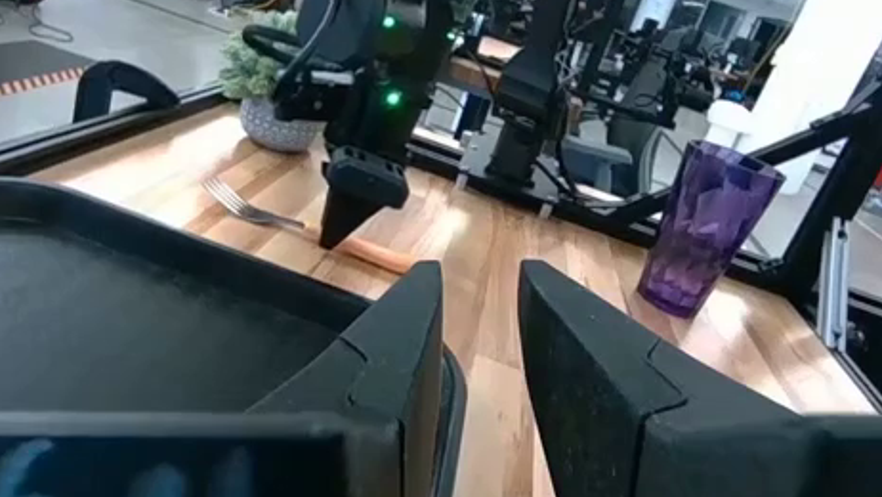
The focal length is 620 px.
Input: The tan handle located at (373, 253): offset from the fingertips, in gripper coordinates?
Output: Left: 5.8cm, then down: 17.3cm, then forward: 36.5cm.
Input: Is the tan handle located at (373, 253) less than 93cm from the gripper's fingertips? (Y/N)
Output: Y.
